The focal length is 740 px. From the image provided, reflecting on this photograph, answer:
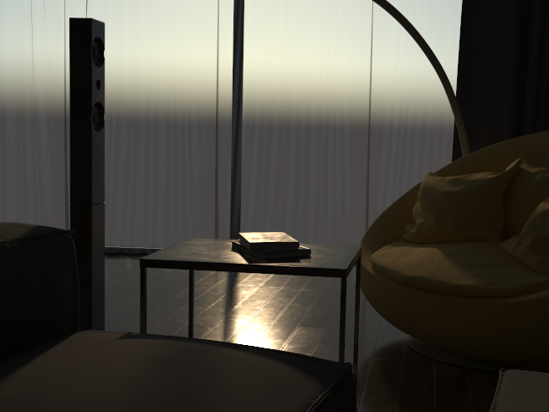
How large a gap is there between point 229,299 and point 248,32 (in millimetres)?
2078

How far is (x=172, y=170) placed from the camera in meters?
5.43

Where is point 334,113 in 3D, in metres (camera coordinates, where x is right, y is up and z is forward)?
(0.43, 0.67, 5.29)

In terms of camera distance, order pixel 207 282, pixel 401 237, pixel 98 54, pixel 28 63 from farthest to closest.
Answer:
pixel 28 63 > pixel 207 282 > pixel 401 237 > pixel 98 54

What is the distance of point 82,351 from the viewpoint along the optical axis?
67.3 inches

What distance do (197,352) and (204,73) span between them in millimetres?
3866

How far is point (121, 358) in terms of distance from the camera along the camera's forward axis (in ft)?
5.32

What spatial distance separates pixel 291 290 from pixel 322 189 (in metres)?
1.15

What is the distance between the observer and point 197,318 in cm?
371

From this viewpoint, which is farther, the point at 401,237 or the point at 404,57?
the point at 404,57

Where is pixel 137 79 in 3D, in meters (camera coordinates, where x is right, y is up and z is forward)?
(-0.97, 0.90, 5.38)

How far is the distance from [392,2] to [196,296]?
253 cm

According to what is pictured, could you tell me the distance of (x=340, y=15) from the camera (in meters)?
5.16

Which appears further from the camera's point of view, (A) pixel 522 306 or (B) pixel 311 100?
(B) pixel 311 100

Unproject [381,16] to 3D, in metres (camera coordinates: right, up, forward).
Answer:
(0.75, 1.34, 5.14)

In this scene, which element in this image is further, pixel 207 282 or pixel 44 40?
pixel 44 40

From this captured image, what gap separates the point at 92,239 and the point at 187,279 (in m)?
2.29

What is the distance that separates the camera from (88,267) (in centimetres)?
242

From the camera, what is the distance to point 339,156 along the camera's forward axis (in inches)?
207

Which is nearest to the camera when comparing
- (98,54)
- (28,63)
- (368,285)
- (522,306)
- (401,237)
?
(98,54)

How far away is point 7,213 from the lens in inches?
220

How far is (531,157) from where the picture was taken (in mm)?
3619

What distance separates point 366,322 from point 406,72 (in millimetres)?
2224
